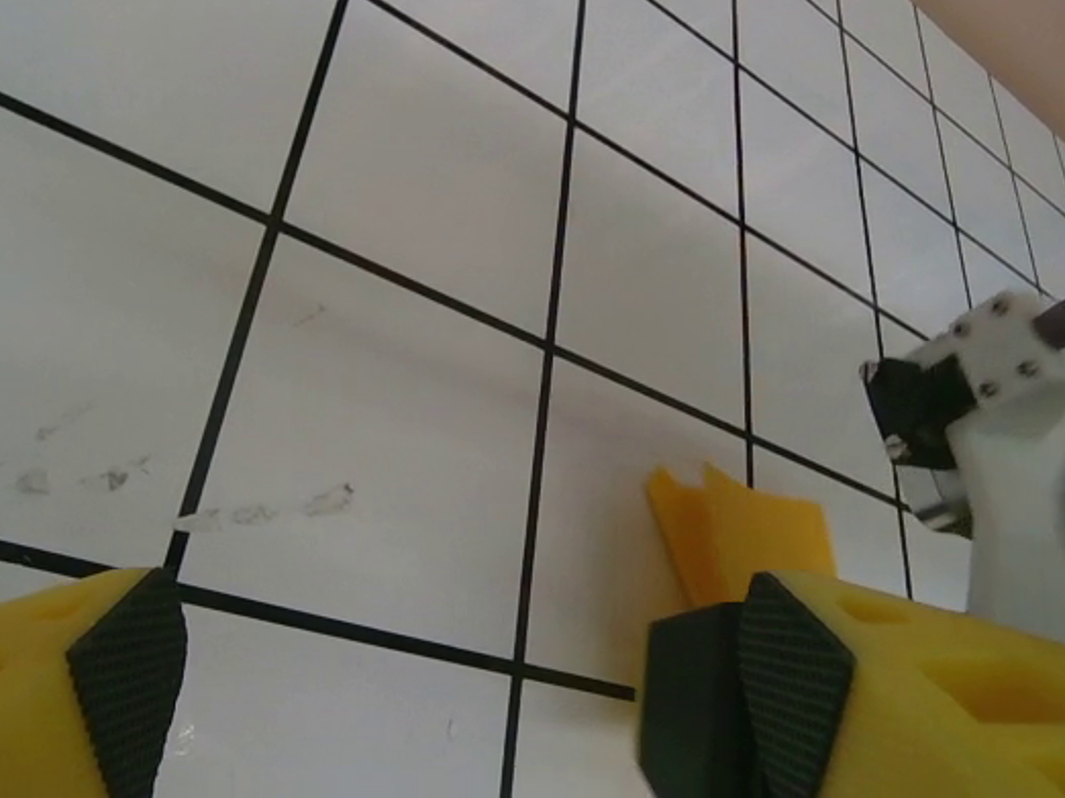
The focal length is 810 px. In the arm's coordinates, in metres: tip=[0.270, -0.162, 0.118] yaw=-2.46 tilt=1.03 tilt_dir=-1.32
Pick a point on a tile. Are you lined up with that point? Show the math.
Tile: at (13, 343)
Going straight down, the gripper lands at: (174, 640)
Offset right in the picture ≈ -0.044 m
Offset up in the picture ≈ 0.060 m
Picture right, in the arm's axes = (cos(yaw), sin(yaw)) = (cos(-2.46), sin(-2.46)) = (-0.777, -0.630)
Picture up, in the arm's axes = (-sin(yaw), cos(yaw)) = (0.630, -0.777)
Move = offset right × picture right + offset up × picture up = -0.044 × (-0.777, -0.630) + 0.060 × (0.630, -0.777) = (0.072, -0.019) m
Goal = tip + move = (0.270, -0.162) + (0.072, -0.019) = (0.342, -0.181) m
Distance to move = √(0.072² + (-0.019)²) = 0.074 m
Lined up (within 0.02 m)? 0.074 ≥ 0.02, so no
